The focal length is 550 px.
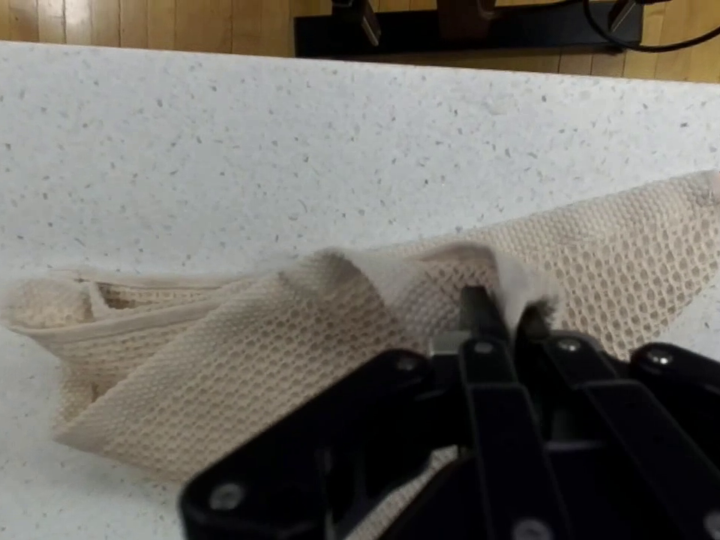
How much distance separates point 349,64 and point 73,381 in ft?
0.64

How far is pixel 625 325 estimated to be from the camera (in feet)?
0.66

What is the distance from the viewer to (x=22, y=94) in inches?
10.40

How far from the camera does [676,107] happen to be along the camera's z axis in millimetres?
218

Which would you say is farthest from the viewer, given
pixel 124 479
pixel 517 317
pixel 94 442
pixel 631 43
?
pixel 631 43

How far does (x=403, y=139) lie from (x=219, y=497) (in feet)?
0.60

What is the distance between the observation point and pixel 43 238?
0.902ft

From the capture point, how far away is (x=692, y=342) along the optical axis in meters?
0.23

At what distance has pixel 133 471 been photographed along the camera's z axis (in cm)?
28.7

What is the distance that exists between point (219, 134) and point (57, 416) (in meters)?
0.16

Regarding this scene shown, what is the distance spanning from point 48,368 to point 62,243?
0.214 ft

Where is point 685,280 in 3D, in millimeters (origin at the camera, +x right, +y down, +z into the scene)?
(124, 4, 201)

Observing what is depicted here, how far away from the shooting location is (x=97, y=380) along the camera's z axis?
10.37 inches

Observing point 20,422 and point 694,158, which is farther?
point 20,422

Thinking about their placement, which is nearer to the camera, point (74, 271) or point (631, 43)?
point (74, 271)

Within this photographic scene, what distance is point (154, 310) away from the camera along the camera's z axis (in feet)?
0.84

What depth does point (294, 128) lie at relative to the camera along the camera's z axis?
0.806 ft

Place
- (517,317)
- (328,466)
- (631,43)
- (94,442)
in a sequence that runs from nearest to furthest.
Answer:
1. (328,466)
2. (517,317)
3. (94,442)
4. (631,43)

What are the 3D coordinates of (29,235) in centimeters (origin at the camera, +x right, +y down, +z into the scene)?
(-15.9, -1.7, 27.6)

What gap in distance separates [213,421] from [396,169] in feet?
0.43

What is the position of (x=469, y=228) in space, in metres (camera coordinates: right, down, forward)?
(0.049, -0.019, 0.240)

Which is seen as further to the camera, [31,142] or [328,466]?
[31,142]

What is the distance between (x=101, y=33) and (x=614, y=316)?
1.24m
